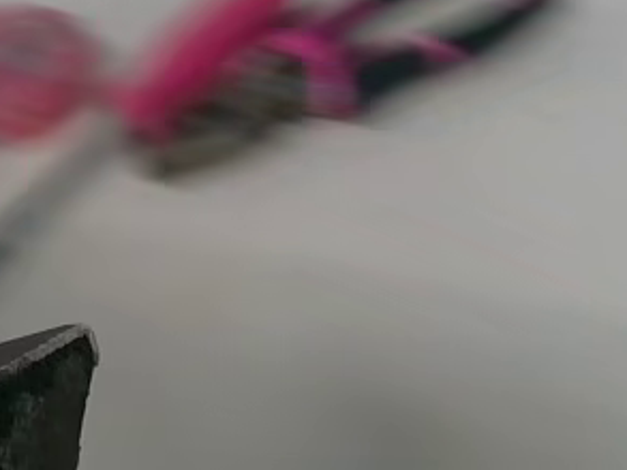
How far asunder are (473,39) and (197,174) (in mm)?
103

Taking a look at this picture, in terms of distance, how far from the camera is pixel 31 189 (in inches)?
10.31

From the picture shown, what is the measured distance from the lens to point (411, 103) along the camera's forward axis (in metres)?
0.27

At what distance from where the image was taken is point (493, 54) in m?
0.28

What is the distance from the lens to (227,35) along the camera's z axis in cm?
27.4

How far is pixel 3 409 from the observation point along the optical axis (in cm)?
7.1

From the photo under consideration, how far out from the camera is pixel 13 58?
29.0 cm

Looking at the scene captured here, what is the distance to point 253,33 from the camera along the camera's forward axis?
0.918 feet

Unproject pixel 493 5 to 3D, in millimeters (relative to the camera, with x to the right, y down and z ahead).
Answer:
(62, -79, 296)

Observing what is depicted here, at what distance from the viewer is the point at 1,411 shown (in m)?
0.07

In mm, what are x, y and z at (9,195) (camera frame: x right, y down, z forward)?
(-95, -12, 261)

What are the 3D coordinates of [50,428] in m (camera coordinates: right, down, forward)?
(-0.027, 0.020, 0.084)

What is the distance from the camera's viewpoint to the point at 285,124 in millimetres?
260
